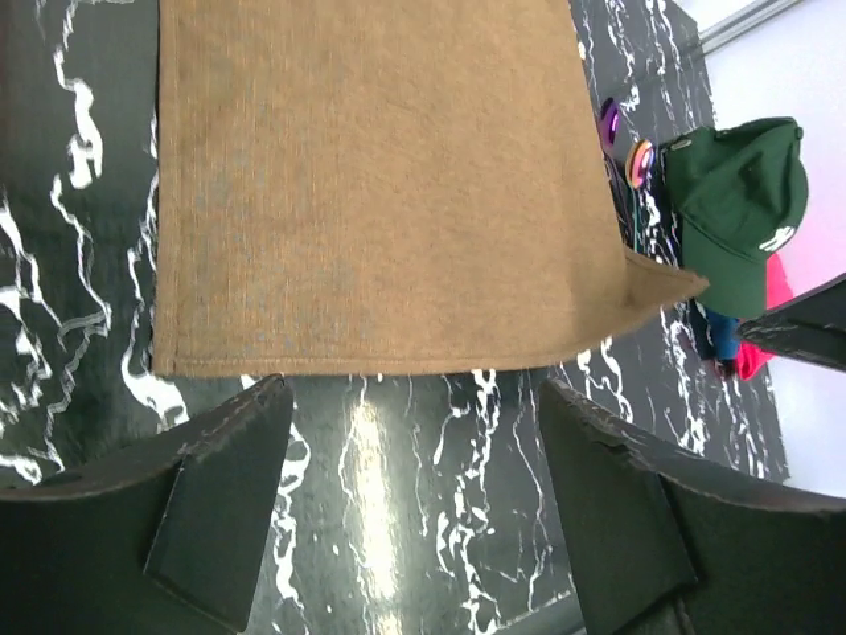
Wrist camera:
Forward gap along the gripper's axis between gripper tips and the napkin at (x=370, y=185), in meters? A rough figure will do. Answer in a sentence.
The fingertips would draw even with the napkin after a forward move of 0.21 m.
What lateral correction lines the TCP up with the napkin, in meters? A rough figure will do. Answer in a sentence.
The left/right displacement of the napkin relative to the tool tip is 0.04 m to the left.
